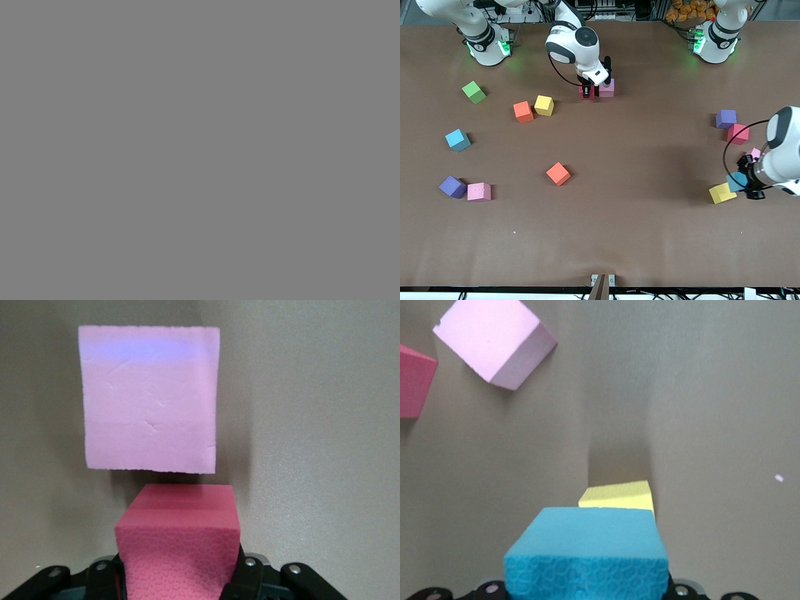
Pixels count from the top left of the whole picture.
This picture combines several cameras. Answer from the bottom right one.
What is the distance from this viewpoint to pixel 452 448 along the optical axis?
0.315m

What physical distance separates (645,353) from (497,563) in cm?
26.2

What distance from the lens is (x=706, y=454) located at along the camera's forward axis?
0.291 meters

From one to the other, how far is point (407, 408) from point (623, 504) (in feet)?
0.727

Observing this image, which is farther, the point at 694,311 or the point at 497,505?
the point at 497,505

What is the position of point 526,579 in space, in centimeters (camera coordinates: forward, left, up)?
(10.9, 2.6, -4.7)

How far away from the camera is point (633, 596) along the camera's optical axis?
0.107m

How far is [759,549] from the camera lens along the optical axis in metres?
0.295

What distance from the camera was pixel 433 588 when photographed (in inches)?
4.42

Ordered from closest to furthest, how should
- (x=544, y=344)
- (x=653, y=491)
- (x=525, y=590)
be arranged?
1. (x=525, y=590)
2. (x=544, y=344)
3. (x=653, y=491)

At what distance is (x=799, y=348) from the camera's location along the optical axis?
10.79 inches

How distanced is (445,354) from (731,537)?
0.335 m

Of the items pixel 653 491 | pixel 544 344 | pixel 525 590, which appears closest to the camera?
pixel 525 590

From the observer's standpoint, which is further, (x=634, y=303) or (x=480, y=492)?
(x=480, y=492)

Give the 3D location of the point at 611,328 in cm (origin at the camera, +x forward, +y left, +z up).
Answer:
(28.9, -1.1, 11.5)

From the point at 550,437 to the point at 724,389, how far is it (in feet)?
0.569

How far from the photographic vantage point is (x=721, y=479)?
29.2cm

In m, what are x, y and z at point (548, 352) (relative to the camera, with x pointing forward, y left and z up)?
(0.295, 0.049, 0.093)

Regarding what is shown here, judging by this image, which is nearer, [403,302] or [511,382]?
[511,382]

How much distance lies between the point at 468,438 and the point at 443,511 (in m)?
0.082

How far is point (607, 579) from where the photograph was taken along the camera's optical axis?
0.106 m

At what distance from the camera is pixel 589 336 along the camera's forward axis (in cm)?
29.1

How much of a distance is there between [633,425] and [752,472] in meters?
0.125
